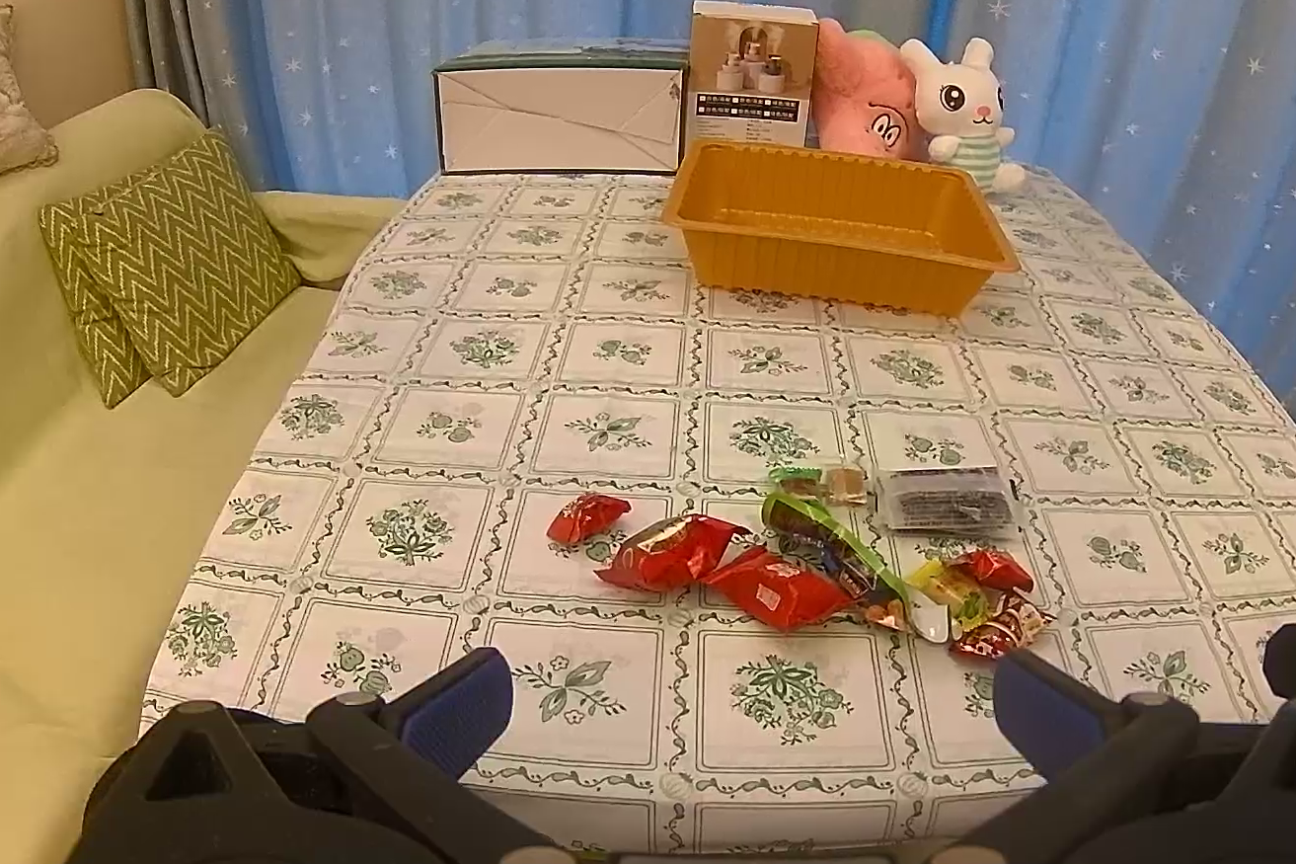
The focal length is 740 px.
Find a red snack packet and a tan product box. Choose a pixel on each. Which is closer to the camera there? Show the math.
Red snack packet: pixel (588, 513), depth ≈ 37.3 cm
Tan product box: pixel (753, 54), depth ≈ 69.6 cm
Depths: 37.3 < 69.6
Closer to the camera: red snack packet
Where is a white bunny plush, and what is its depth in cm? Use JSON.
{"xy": [956, 99], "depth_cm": 71.4}
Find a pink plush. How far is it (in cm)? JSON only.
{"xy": [863, 85], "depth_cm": 74.1}
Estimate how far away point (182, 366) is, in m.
0.942
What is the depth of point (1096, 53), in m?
0.867
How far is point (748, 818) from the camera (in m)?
0.285
